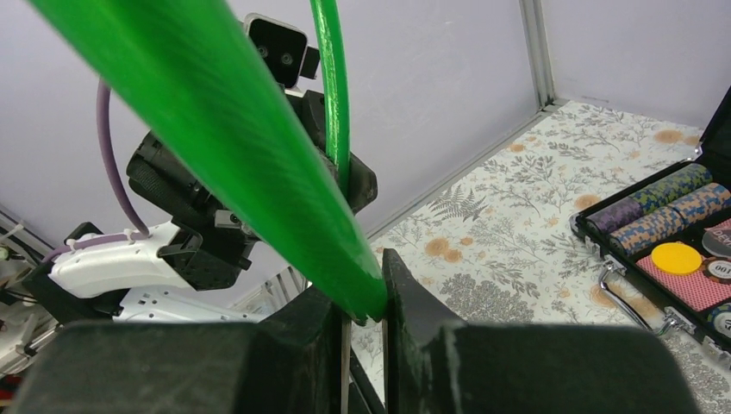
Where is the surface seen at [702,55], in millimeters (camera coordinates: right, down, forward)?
(526, -246, 583)

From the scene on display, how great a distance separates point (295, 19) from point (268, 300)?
0.542 metres

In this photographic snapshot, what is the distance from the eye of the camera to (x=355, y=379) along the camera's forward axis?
56.8 centimetres

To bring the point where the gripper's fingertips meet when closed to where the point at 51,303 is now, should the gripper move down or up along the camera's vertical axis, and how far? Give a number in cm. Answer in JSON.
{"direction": "down", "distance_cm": 8.7}

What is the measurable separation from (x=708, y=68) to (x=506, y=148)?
0.344 meters

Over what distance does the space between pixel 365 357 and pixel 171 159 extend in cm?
43.4

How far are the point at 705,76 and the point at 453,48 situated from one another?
1.391 ft

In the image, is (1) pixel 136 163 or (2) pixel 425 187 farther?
(2) pixel 425 187

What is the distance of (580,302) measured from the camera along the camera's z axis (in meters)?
0.510

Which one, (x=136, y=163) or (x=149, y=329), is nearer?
(x=149, y=329)

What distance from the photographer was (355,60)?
2.287ft

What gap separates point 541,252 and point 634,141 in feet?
0.984

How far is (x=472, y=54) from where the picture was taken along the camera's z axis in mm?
795

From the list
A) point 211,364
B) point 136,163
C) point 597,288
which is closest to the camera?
point 211,364

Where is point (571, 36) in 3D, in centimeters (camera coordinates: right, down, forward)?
(41.9, -36.0, 76.2)

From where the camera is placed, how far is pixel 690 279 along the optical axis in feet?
1.480

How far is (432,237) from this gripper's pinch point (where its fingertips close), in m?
0.583

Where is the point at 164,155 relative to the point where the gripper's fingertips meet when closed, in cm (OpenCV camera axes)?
(-15.2, -6.0, 12.7)

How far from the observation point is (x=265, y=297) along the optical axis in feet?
2.608

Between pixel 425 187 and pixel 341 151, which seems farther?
pixel 425 187

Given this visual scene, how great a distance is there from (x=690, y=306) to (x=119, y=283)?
2.082ft

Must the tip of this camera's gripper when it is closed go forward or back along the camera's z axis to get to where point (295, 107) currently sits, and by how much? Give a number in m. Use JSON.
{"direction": "forward", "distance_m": 0.104}

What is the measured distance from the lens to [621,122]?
72.9 centimetres

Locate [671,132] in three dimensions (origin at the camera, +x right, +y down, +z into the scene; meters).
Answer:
(0.540, -0.141, 0.658)

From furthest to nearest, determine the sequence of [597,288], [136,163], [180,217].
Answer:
[597,288] → [180,217] → [136,163]

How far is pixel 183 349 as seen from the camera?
3.3cm

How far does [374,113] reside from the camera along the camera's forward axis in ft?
2.496
